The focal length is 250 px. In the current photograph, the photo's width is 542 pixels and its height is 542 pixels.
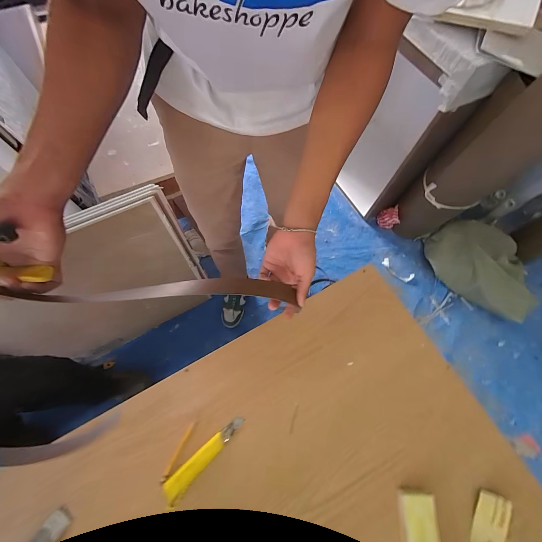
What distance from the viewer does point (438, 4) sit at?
0.750ft

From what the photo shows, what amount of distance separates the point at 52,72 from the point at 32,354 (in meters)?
0.86

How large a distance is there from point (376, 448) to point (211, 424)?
13.09 inches

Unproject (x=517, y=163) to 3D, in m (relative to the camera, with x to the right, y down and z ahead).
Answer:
(0.947, -0.413, 0.949)

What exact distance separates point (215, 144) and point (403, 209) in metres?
1.14

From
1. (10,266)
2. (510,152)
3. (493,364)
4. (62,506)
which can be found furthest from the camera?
(493,364)

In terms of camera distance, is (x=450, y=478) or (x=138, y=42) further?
(x=450, y=478)

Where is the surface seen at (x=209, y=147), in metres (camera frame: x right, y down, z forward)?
(-0.128, -0.256, 0.513)

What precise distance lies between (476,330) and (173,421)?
55.82 inches

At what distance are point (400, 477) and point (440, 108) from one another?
1.04 metres

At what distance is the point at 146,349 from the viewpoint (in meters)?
1.10

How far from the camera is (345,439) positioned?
494 millimetres

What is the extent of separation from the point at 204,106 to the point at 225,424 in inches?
23.11

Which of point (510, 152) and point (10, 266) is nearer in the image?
point (10, 266)

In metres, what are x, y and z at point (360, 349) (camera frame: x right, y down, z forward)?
(0.202, 0.178, 0.561)

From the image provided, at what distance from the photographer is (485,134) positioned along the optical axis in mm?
807

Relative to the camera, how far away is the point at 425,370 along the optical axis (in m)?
0.54

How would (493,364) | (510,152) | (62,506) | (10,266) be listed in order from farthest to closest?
(493,364)
(510,152)
(62,506)
(10,266)

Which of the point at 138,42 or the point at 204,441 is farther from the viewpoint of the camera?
the point at 204,441

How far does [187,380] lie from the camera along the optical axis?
517 mm

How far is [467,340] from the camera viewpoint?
3.975ft

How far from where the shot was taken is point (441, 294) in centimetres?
126.6

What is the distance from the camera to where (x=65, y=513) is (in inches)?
17.17
